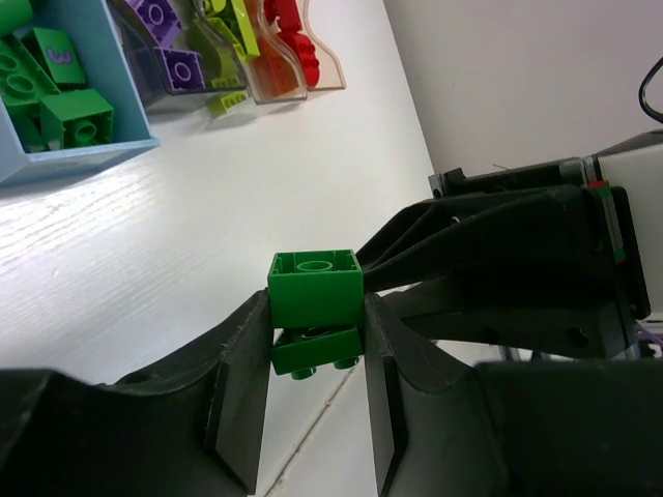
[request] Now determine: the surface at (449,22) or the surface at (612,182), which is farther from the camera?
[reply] surface at (449,22)
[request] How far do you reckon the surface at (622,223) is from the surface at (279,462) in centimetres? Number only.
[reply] 36.5
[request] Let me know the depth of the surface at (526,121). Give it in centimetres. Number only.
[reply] 74.9
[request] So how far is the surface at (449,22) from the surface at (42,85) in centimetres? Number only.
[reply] 70.1
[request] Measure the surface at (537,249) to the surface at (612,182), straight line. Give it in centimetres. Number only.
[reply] 3.3
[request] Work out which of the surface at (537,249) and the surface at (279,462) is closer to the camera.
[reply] surface at (537,249)
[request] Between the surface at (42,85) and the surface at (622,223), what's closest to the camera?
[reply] surface at (622,223)
